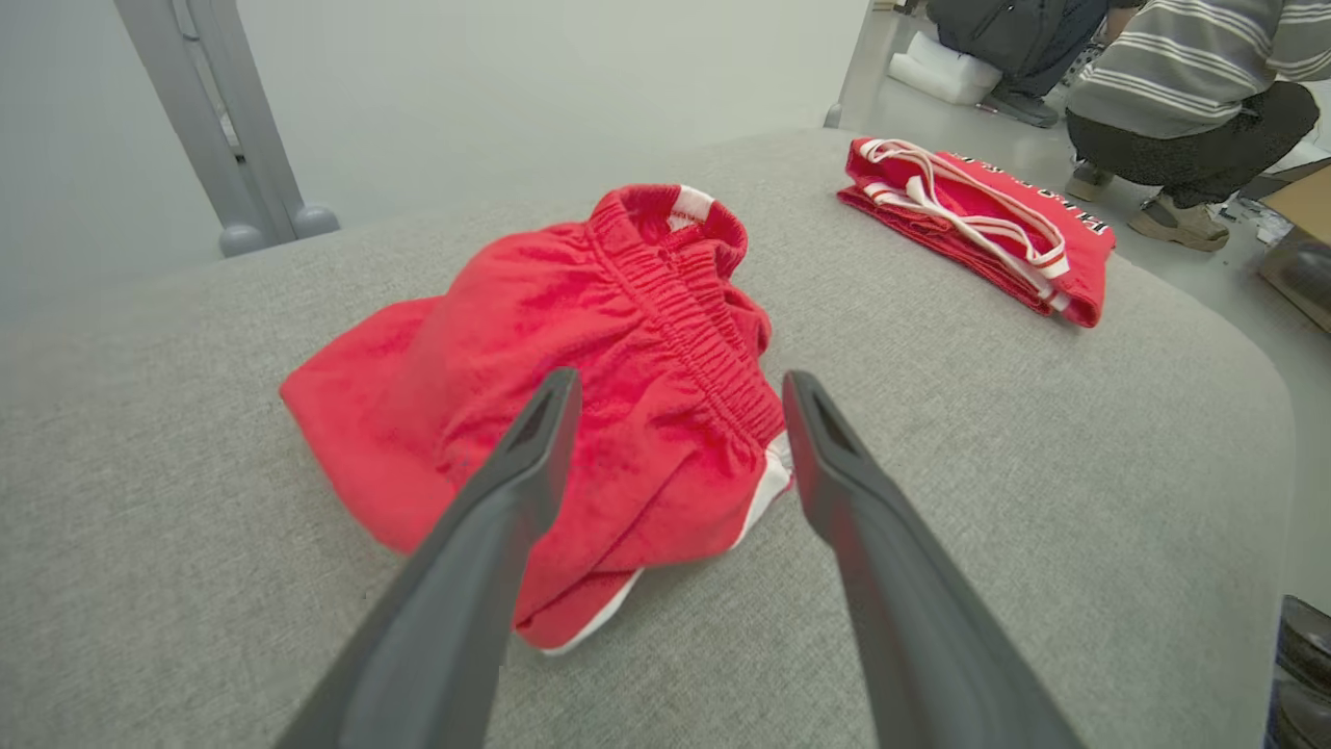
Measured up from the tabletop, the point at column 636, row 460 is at 0.066 m.
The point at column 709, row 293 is 0.064 m above the tabletop.
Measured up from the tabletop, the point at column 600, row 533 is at 0.060 m.
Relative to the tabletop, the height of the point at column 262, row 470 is 0.000 m.
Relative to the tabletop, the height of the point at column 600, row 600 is 0.043 m.
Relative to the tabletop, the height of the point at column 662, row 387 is 0.069 m.
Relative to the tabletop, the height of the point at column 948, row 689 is 0.108 m.
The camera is 0.166 m above the tabletop.
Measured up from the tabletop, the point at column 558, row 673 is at 0.000 m.
